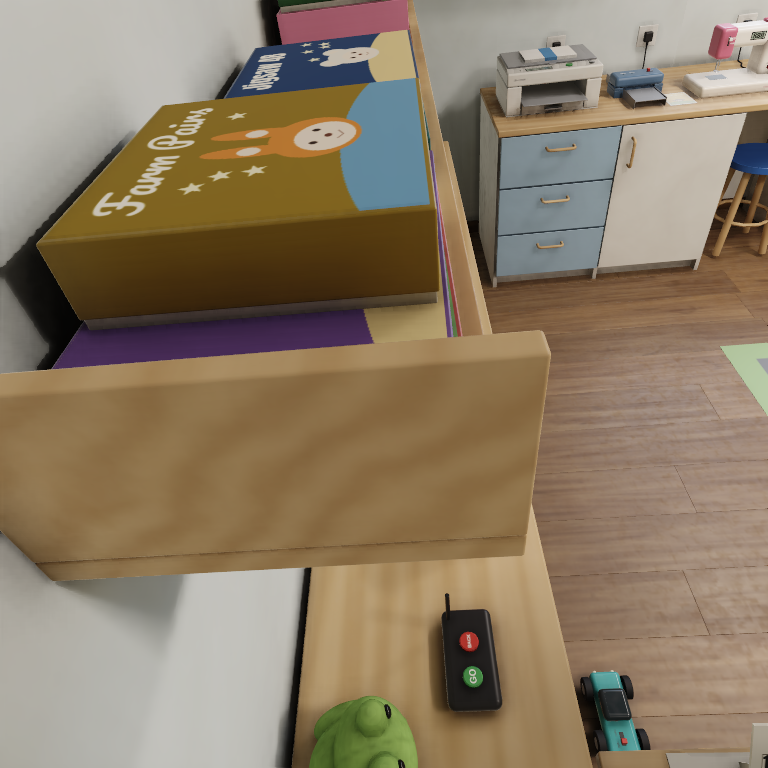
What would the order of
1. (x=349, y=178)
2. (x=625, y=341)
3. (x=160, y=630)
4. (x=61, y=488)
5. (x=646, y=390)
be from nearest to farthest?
(x=61, y=488), (x=349, y=178), (x=160, y=630), (x=646, y=390), (x=625, y=341)

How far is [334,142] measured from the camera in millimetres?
332

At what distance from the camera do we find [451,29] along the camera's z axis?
2.546m

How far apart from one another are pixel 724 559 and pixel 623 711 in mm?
603

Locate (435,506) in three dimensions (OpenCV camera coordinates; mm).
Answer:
(24, 57, 264)

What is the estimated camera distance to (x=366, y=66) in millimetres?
629

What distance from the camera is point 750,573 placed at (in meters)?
1.630

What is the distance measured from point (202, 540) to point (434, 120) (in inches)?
24.77

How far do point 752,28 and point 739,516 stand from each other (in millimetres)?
1897

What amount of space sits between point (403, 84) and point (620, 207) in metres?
2.404

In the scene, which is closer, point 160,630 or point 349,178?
point 349,178

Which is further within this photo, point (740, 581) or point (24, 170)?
point (740, 581)

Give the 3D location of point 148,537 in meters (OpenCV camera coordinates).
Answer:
(-0.118, 0.077, 0.281)

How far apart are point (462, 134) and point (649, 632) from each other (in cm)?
237.5

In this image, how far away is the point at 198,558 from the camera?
29.5cm

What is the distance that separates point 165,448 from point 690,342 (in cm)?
254.7

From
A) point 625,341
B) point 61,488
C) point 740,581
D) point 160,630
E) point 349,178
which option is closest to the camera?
point 61,488

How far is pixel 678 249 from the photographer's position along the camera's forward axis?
2.640 metres

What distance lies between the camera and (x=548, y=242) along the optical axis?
2613 millimetres

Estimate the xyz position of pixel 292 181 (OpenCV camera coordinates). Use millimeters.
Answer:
(-48, -107, 297)

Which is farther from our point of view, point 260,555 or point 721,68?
point 721,68

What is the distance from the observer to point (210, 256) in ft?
0.913

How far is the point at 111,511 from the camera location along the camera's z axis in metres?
0.266
